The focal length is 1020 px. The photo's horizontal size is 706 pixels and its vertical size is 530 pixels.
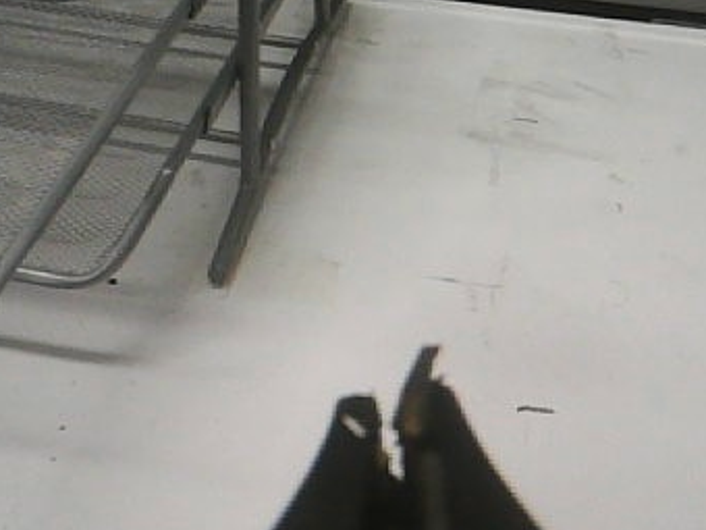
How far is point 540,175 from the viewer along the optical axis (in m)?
0.543

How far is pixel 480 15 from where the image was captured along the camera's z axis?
66.3cm

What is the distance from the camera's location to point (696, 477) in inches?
15.92

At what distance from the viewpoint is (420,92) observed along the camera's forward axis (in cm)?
59.8

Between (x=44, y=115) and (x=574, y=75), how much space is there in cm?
30.9

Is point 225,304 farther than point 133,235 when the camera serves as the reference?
Yes

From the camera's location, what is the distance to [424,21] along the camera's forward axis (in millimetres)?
655

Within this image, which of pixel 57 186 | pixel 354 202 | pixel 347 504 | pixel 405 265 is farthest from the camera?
pixel 354 202

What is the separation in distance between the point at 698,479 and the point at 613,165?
20.0 centimetres

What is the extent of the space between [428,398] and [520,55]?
21.59 inches

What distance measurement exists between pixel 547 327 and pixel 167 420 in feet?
0.561

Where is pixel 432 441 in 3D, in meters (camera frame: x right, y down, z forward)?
(0.008, 0.017, 0.099)

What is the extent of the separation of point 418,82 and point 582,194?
13.1 cm

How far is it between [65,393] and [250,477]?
3.44 inches

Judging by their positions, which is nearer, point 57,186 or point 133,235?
point 57,186

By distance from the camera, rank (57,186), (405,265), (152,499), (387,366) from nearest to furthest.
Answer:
1. (57,186)
2. (152,499)
3. (387,366)
4. (405,265)

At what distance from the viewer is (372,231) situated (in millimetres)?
507

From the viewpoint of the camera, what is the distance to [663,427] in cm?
42.2

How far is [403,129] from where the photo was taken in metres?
0.570

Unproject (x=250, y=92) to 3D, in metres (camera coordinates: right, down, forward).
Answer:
(-0.049, -0.082, 0.485)

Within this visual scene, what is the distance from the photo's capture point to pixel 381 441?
102mm

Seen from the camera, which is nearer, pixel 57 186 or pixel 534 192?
pixel 57 186

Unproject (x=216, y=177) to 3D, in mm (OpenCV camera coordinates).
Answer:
(-71, -46, 534)
